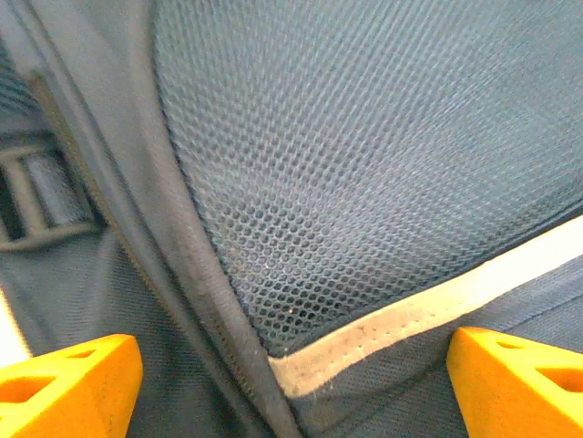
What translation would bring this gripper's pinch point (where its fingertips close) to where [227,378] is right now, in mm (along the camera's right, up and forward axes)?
(-19, -9, 4)

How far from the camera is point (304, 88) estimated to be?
94 mm

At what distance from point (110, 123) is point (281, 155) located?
0.149ft

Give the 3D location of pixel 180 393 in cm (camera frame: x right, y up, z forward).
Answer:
(-3.2, -5.2, 10.7)

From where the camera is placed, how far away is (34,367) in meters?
0.074

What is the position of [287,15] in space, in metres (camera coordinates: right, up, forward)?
(0.000, 0.055, 0.096)

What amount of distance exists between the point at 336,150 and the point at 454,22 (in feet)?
0.170

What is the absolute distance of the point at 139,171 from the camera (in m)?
0.092

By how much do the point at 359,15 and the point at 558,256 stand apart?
82mm

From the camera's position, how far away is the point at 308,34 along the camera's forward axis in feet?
0.314

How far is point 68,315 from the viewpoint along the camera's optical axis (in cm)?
10.8

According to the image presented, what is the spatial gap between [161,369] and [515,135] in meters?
0.122

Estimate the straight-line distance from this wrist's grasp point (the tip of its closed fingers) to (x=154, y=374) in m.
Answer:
0.045

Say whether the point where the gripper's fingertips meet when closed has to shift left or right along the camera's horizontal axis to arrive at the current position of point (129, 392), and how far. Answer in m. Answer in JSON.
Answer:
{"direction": "left", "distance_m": 0.042}

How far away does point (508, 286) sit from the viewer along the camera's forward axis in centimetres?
8.9

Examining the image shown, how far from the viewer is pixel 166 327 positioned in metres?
0.111

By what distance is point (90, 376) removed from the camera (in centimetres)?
7.3

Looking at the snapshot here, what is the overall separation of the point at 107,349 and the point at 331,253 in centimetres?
5.7

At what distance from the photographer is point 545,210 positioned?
3.62 inches

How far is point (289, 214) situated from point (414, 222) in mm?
32

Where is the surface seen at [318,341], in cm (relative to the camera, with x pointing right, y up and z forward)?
(0.7, -2.9, 8.6)
